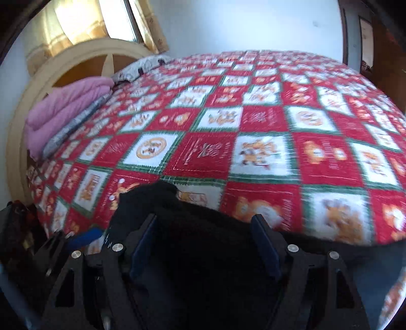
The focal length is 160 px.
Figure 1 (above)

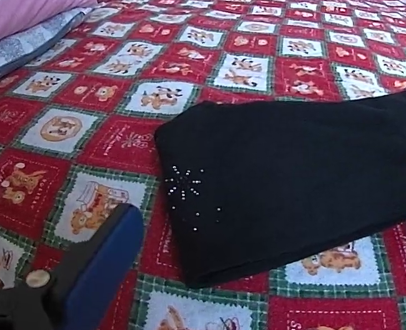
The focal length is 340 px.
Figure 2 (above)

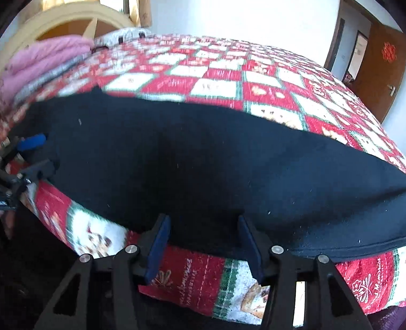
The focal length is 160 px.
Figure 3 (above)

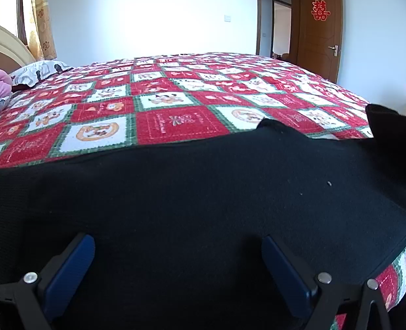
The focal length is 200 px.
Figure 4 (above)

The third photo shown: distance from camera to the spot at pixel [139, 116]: 18 cm
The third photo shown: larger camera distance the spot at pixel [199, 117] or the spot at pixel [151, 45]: the spot at pixel [151, 45]
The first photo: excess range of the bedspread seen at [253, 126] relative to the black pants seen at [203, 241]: 12 cm
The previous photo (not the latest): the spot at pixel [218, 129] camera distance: 16 cm
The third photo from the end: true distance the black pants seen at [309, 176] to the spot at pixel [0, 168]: 31 cm
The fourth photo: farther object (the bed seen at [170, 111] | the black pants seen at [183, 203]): the bed
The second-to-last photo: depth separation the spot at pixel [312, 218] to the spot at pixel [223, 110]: 7 cm
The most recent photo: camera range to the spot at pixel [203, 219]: 11 cm
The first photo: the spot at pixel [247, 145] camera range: 21 cm
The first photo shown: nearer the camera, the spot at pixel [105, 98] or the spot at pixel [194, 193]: the spot at pixel [194, 193]
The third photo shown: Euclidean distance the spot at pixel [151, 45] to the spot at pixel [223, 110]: 75 cm
